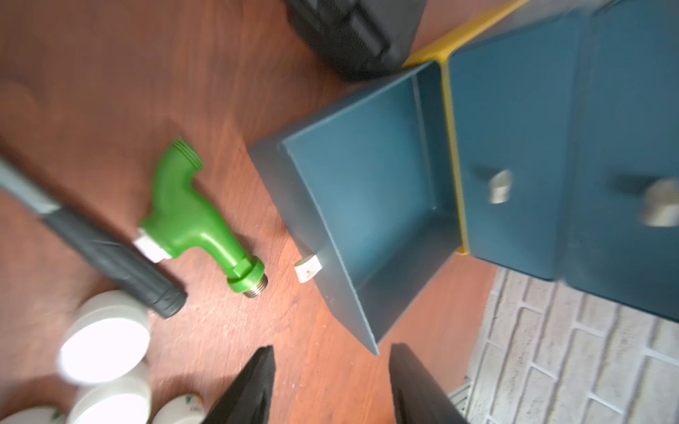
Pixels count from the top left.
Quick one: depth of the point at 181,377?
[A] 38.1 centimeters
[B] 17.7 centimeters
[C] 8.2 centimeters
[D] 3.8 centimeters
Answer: B
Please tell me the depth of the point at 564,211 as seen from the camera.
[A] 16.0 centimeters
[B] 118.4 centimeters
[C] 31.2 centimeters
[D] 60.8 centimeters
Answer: A
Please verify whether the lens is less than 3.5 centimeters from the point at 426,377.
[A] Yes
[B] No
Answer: B
